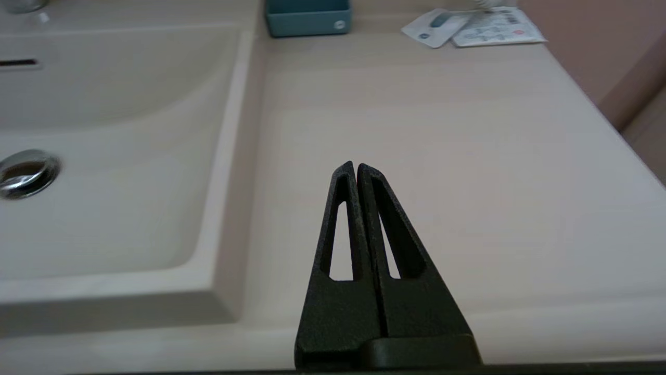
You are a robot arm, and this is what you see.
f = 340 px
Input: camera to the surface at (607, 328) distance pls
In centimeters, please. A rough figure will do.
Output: 23 centimeters
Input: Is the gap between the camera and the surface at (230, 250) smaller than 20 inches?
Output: yes
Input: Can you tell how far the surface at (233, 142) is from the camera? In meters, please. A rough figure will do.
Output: 0.28 meters
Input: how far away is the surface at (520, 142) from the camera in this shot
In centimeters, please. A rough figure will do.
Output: 34 centimeters
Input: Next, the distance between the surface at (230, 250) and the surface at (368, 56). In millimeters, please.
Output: 314 millimeters
